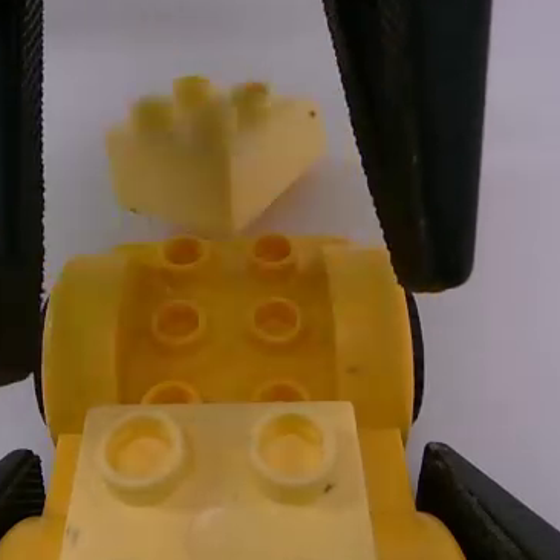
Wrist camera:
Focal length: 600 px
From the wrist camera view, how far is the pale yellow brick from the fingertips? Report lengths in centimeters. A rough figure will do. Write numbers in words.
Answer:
Three centimetres.
